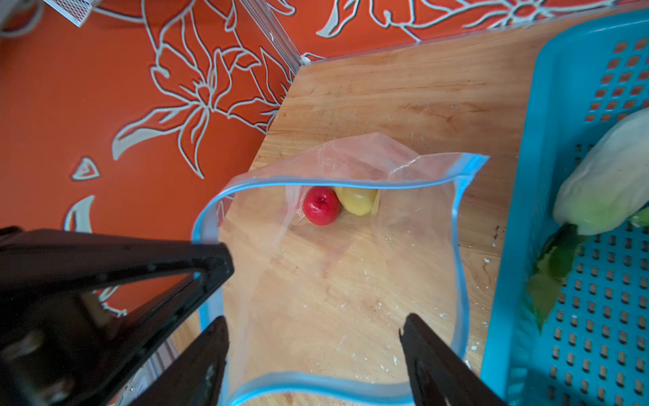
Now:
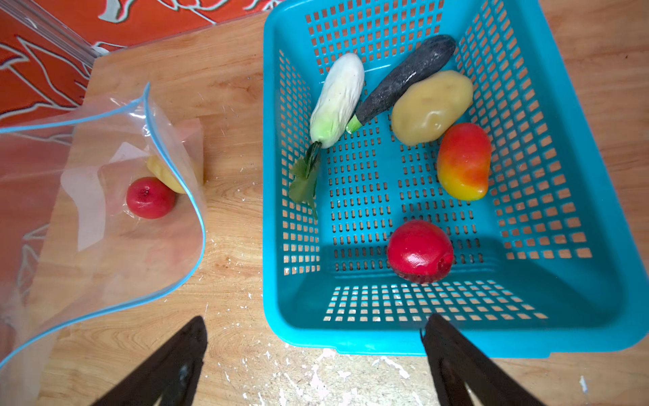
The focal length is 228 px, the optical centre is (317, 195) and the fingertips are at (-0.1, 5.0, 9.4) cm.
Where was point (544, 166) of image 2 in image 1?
out of view
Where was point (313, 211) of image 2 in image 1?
[538, 321]
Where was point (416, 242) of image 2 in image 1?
out of view
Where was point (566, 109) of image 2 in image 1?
out of view
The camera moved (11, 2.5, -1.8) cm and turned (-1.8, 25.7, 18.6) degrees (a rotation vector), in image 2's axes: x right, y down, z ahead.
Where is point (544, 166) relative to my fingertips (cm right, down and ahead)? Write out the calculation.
Match in image 1: out of view, so can't triangulate
Depth by eye: about 19.2 cm
Right of the camera: about 19.2 cm
Down from the camera: about -2.3 cm
From the fingertips = (right, down, depth) - fingertips = (19.2, -2.3, 19.2) - (-0.1, 5.0, 9.4) = (19.3, -7.3, 9.8) cm
Between the fingers? no
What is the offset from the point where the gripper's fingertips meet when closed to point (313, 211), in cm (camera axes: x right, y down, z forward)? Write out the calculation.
Match in image 1: (538, 321)
Lens distortion: small
Corrected for the turn = (538, 321) rotated by (1.8, -25.7, -18.6) degrees = (411, 238)
Shift in x = 411 - 313 = 98 px
Pixels from centre = 411 - 317 = 94 px
Depth = (focal length * move right - pixels from centre * move ahead) / shift = (228 * 11 - 94 * (-1.8)) / 98 = (2508 - (-169.2)) / 98 = 2677.2 / 98 = 27.3 cm
Right of the camera = (x - centre x) * depth / focal length = (313 - 317) * 27.3 / 228 = -0.5 cm
Down from the camera = (y - centre y) * depth / focal length = (211 - 195) * 27.3 / 228 = 1.9 cm
From the fingertips = (right, down, depth) - fingertips = (-0.5, 1.9, 27.3) - (-0.1, 5.0, 9.4) = (-0.4, -3.1, 17.9) cm
Between the fingers? no
